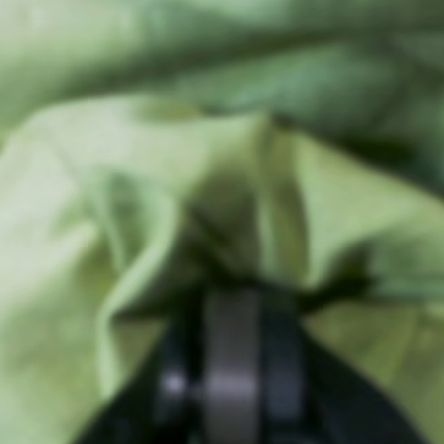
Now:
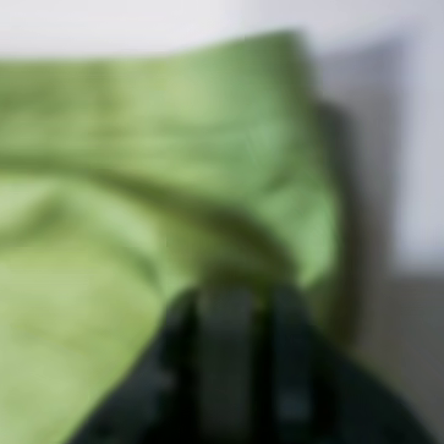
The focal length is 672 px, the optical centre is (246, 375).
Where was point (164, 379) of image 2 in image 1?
on the gripper
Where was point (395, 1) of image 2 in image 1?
out of view
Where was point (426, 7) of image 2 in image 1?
out of view
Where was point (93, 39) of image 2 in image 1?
out of view
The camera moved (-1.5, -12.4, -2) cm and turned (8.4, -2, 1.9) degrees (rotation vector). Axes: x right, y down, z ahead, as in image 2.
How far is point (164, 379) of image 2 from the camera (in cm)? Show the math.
In image 1: it moves with the camera, so can't triangulate
Depth ≈ 9.2 cm
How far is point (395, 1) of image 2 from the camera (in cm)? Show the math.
In image 1: out of view, so can't triangulate
Depth ≈ 12.9 cm
